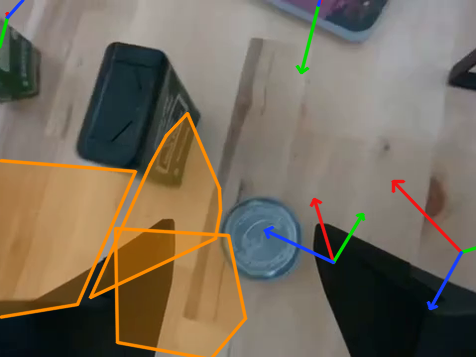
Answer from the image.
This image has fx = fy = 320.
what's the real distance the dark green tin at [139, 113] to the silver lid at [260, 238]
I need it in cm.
10.6 centimetres
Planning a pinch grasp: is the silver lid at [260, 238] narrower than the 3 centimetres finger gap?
nope
